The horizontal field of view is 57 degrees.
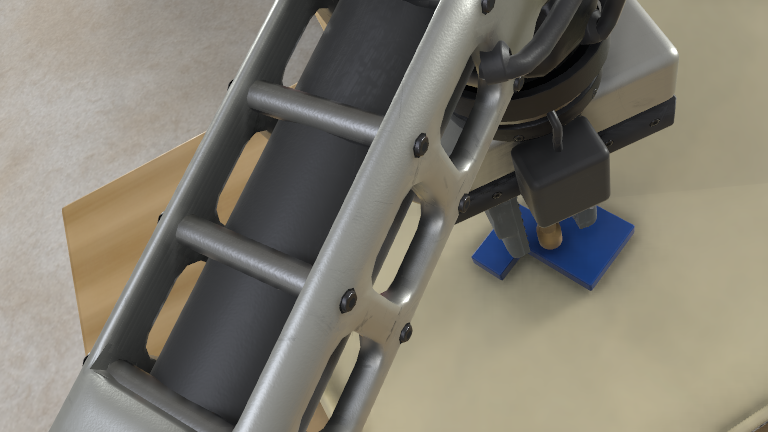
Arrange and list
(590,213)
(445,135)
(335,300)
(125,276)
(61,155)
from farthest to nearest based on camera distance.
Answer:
(61,155) → (125,276) → (590,213) → (445,135) → (335,300)

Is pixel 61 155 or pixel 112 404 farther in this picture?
pixel 61 155

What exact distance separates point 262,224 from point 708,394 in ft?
0.904

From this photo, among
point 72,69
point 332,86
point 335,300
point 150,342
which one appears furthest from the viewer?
point 72,69

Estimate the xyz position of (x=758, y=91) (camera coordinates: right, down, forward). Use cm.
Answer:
(21.9, -7.3, 41.7)

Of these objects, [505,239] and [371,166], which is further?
[505,239]

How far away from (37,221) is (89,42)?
53.7cm

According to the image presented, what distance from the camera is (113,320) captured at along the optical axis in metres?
0.165

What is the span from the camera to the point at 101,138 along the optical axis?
170.8cm

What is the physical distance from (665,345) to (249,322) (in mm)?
273

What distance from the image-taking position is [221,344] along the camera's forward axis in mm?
161

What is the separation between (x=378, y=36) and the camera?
0.571ft

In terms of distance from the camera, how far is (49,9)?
2014mm

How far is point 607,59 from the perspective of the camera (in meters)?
0.269

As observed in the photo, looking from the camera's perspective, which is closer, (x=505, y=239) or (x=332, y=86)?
(x=332, y=86)

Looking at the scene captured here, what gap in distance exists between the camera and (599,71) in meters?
0.245

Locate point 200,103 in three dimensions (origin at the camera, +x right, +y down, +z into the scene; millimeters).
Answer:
(-430, -263, 1668)

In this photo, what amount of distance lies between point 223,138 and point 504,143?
4.99 inches

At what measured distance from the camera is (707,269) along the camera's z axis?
37.8 cm

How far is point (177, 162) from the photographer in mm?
528

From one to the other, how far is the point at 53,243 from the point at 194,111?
1.416 feet

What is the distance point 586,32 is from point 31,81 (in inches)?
77.04

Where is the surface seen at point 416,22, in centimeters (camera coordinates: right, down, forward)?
(0.8, -4.8, 17.5)
